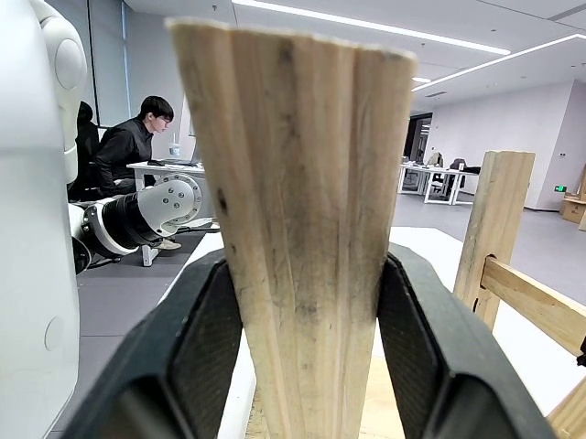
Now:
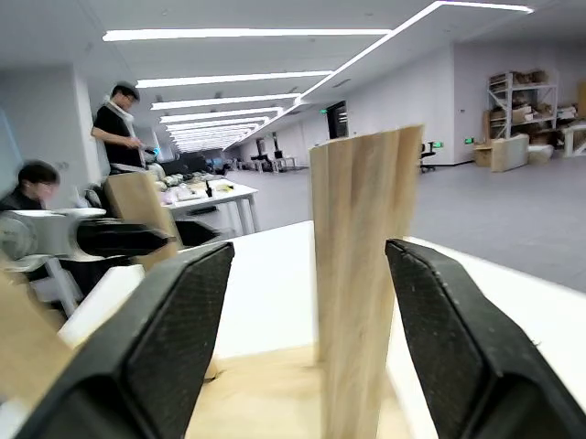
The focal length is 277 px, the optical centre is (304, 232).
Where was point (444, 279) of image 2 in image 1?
on the gripper
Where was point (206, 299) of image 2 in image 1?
on the gripper
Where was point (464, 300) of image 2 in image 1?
on the gripper
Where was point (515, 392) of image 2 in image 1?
on the gripper
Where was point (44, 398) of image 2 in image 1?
on the gripper
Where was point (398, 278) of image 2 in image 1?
on the gripper
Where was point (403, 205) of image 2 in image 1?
moved
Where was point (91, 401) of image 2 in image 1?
on the gripper
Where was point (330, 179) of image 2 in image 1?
moved
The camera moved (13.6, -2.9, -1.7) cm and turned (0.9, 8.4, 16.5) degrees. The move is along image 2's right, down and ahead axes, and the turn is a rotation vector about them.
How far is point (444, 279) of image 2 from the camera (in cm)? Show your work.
Match in image 1: it moves with the camera, so can't triangulate
Depth by eye ~ 6.6 cm
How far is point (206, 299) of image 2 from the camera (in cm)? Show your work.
Match in image 1: it moves with the camera, so can't triangulate
Depth by eye ~ 7.9 cm
